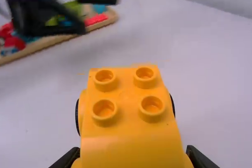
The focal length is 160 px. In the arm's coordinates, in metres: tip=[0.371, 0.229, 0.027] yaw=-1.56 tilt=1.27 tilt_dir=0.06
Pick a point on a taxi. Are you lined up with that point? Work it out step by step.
Taxi: pixel (131, 132)
Going straight down, the gripper lands at: (133, 156)
Offset right in the picture ≈ 0.006 m
Offset up in the picture ≈ -0.009 m (as if seen from straight overhead; perspective puts the point's pixel above the landing spot)
Picture right, in the arm's axes = (cos(yaw), sin(yaw)) = (cos(-1.56), sin(-1.56)) = (0.011, -1.000)
Picture up, in the arm's axes = (-sin(yaw), cos(yaw)) = (1.000, 0.011)
Move = offset right · picture right + offset up · picture up = 0.006 · (0.011, -1.000) + (-0.009) · (1.000, 0.011) = (-0.009, -0.006) m
New position = tip + move = (0.371, 0.229) + (-0.009, -0.006) = (0.362, 0.223) m
Distance to move = √((-0.009)² + (-0.006)²) = 0.011 m
Lined up (within 0.02 m)? 0.011 < 0.02, so yes
